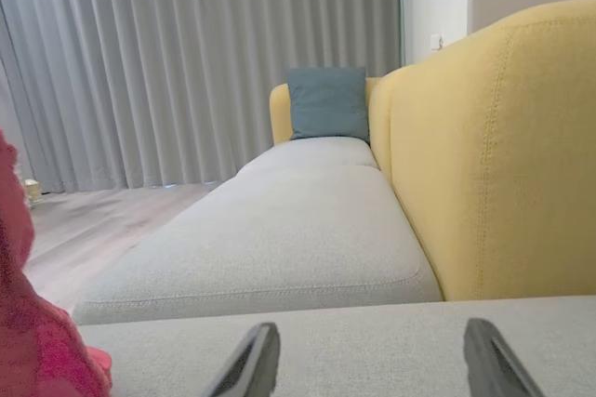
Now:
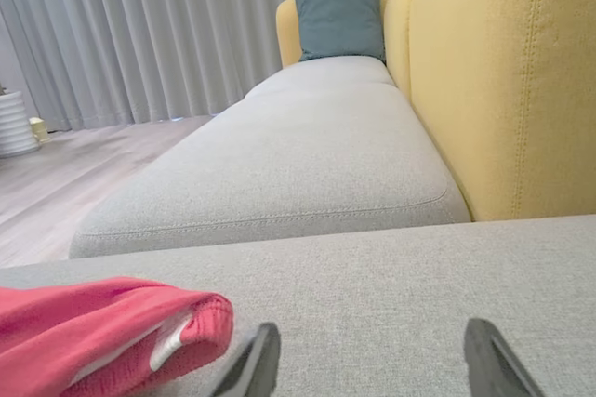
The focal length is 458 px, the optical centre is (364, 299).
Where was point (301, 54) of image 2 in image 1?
[292, 133]
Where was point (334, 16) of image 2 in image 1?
[323, 101]
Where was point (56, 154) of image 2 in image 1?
[48, 215]
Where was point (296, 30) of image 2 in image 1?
[287, 112]
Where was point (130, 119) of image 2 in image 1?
[124, 184]
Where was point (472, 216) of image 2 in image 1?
[443, 294]
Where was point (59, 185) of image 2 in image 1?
[50, 246]
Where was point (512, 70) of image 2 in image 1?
[472, 175]
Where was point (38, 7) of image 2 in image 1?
[45, 79]
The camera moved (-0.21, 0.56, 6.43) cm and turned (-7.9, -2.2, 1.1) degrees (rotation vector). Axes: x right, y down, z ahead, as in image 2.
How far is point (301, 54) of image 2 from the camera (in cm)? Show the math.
Same point in image 1: (292, 133)
Lens distortion: small
Without the rotation = (292, 133) rotated by (7.9, 2.2, -1.1) degrees = (302, 60)
Parallax in y = 60 - 54 = 6 px, too small to triangulate
Estimated depth ≈ 253.9 cm
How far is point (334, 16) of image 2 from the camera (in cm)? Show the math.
Same point in image 1: (323, 101)
Lens distortion: small
Without the rotation = (323, 101) rotated by (7.9, 2.2, -1.1) degrees = (334, 22)
Parallax in y = 22 - 16 = 6 px, too small to triangulate
Estimated depth ≈ 240.1 cm
